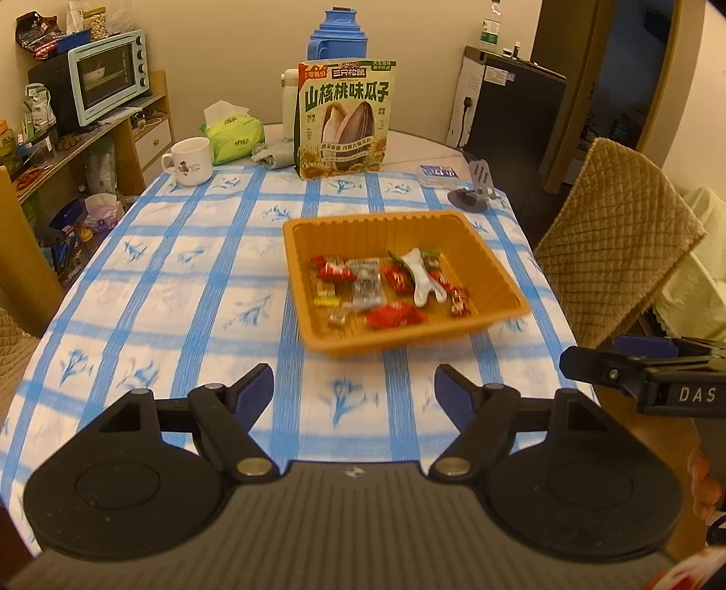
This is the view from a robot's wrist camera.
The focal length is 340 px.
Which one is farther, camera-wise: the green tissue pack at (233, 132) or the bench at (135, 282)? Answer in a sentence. The green tissue pack is further away.
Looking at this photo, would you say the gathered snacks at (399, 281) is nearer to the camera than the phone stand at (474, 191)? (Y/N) Y
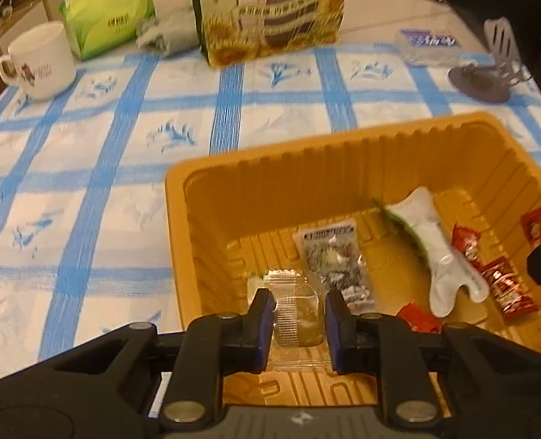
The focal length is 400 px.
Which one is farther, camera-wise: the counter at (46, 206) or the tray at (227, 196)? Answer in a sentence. The counter is further away.
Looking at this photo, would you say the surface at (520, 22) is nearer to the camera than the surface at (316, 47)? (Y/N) N
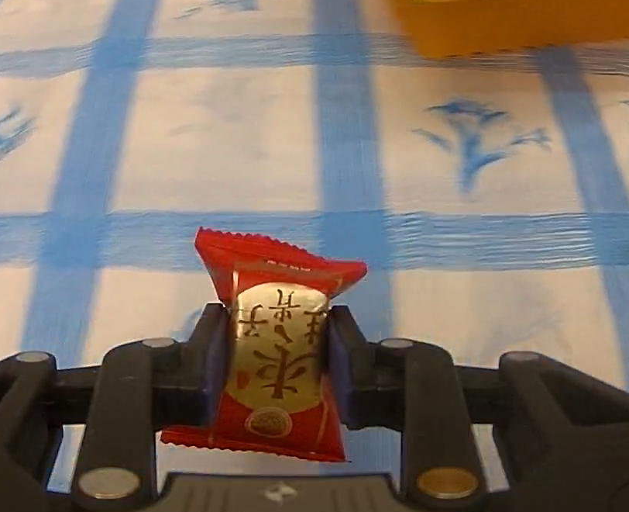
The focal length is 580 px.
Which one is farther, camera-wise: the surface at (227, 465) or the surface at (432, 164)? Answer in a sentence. The surface at (432, 164) is further away.
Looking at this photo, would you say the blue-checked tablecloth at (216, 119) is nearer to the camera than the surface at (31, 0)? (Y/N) Y
